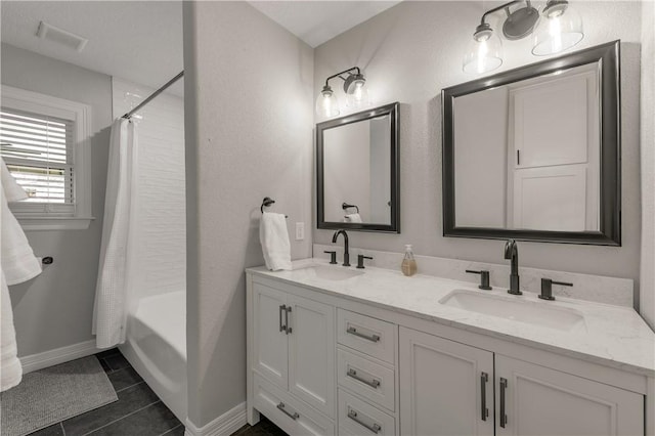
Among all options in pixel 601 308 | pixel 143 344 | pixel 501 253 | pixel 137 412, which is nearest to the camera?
pixel 601 308

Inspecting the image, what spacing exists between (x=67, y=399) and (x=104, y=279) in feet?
2.71

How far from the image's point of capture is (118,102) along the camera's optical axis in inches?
102

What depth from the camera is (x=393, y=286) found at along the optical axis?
137 cm

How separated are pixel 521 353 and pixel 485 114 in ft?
3.61

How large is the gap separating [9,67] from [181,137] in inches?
48.4

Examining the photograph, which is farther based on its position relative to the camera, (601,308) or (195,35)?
(195,35)

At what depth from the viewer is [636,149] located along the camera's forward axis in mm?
1058

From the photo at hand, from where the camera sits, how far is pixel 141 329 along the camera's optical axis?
212cm

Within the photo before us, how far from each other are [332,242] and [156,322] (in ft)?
4.86

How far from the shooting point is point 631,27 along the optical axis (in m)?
1.08

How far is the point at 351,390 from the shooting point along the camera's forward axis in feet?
3.95

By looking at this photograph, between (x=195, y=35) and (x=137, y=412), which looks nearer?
(x=195, y=35)

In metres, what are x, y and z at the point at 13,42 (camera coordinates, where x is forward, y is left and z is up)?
(2.09, 2.35, 1.32)

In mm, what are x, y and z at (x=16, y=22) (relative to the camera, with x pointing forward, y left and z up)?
(1871, 2083, 1314)

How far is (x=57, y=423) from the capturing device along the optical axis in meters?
1.66

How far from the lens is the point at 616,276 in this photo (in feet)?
3.62

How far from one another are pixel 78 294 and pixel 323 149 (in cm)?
246

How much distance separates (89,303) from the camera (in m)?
2.47

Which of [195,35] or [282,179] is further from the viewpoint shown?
[282,179]

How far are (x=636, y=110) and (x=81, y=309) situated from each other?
3.79m

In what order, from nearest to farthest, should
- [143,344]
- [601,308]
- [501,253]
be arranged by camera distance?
1. [601,308]
2. [501,253]
3. [143,344]

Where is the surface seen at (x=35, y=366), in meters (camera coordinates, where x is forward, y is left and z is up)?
(2.19, 2.30, -1.17)
